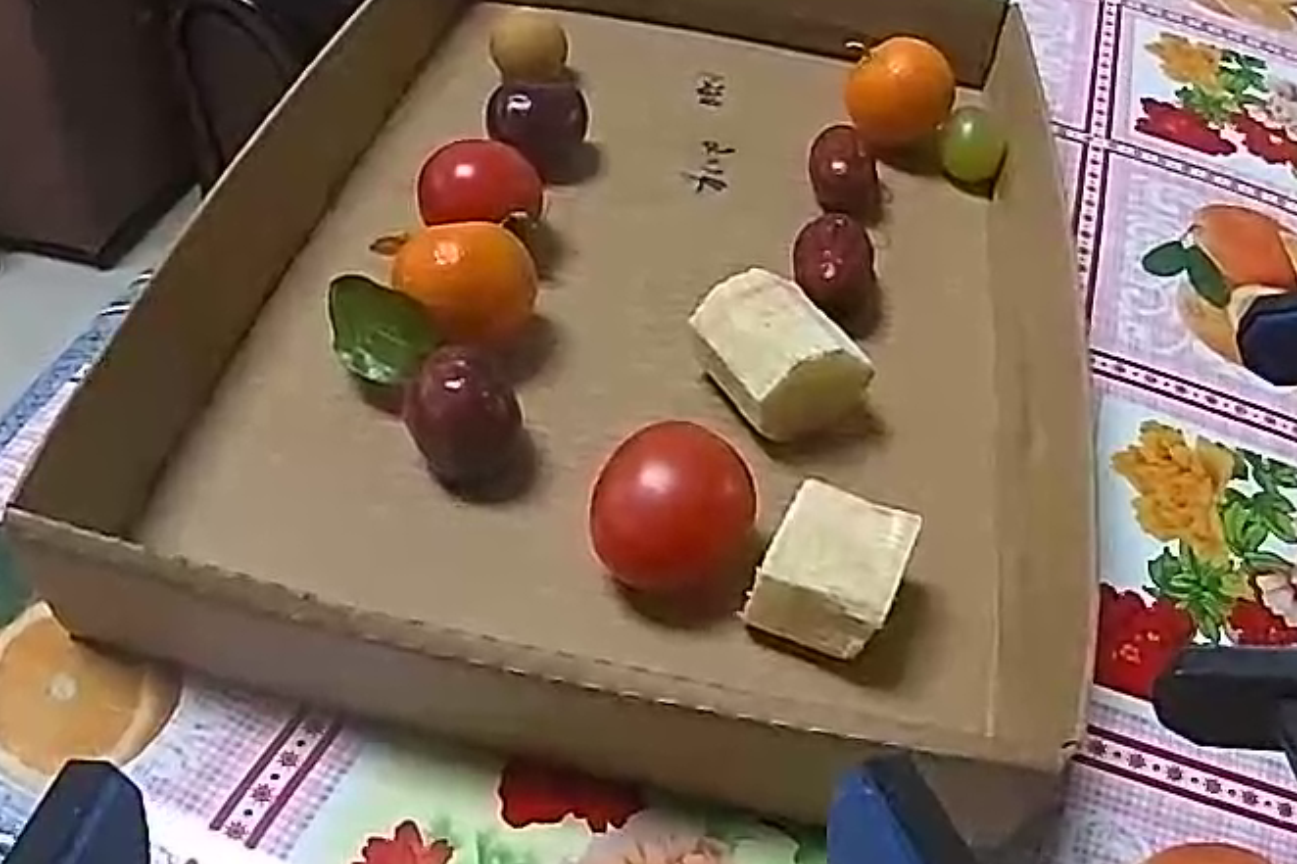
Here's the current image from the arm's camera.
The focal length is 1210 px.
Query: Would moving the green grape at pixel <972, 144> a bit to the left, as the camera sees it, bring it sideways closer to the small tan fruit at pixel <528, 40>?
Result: Yes.
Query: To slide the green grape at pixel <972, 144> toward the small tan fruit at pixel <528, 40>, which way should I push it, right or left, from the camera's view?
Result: Left.
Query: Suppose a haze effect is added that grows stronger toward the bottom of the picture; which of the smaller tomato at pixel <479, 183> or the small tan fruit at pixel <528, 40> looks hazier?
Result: The smaller tomato.
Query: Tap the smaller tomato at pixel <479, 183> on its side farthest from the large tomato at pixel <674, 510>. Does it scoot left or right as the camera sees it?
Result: Right.
